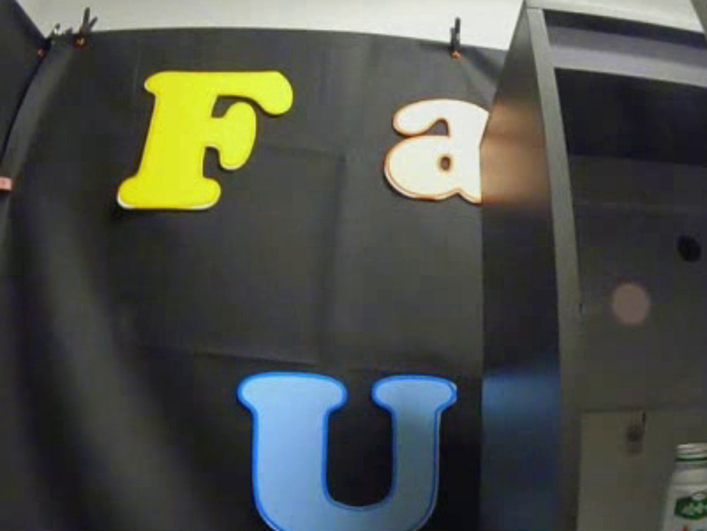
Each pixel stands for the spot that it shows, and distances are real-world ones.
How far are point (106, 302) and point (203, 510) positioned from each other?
369 millimetres

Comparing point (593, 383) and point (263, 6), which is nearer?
point (593, 383)

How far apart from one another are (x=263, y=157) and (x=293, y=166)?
5.2cm

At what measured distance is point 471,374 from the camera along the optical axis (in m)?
0.772

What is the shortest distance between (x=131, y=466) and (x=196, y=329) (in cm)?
24.5

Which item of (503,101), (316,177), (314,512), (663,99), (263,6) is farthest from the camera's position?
(263,6)

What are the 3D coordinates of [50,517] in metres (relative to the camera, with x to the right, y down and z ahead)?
(-0.454, 0.409, 0.665)

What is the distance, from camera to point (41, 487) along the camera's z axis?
677 mm

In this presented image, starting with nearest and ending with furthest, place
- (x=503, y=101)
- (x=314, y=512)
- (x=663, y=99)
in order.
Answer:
(x=663, y=99), (x=503, y=101), (x=314, y=512)

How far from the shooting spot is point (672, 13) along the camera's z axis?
137.7 cm

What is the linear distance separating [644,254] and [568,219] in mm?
362

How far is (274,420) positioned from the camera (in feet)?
2.416

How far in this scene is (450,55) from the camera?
1064mm

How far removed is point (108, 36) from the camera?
37.26 inches

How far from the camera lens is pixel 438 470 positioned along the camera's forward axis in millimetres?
717

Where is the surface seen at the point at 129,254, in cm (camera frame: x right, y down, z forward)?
(-34.0, -2.1, 80.9)

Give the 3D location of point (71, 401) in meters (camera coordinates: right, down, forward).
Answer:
(-0.412, 0.216, 0.723)

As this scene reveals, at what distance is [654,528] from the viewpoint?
0.555 metres

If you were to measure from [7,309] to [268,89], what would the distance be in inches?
23.74

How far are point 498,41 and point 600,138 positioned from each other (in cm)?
62.1

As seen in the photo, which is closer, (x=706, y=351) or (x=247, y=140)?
(x=706, y=351)

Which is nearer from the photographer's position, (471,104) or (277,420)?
(277,420)

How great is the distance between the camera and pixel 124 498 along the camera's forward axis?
2.266 ft
